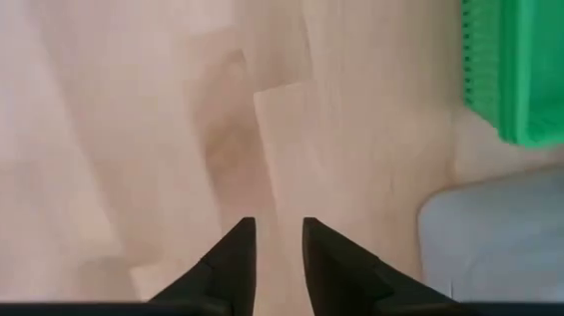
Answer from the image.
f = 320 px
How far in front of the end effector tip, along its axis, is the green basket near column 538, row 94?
Close to 129 mm.

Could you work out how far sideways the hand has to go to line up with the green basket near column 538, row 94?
Should be 181 mm to the right.

